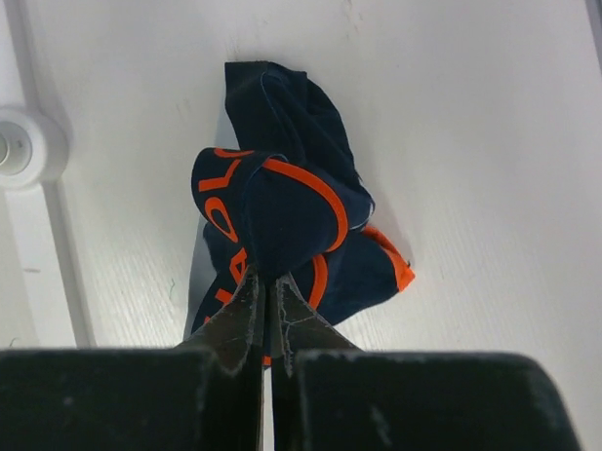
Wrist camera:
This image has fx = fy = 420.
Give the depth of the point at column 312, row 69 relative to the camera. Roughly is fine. Depth: 31 cm.
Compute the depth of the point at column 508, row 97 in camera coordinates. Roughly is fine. Around 33 cm.
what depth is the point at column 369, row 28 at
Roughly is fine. Maybe 32 cm.
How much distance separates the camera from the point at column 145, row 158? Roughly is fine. The point at column 145, row 158 sits about 31 cm away.
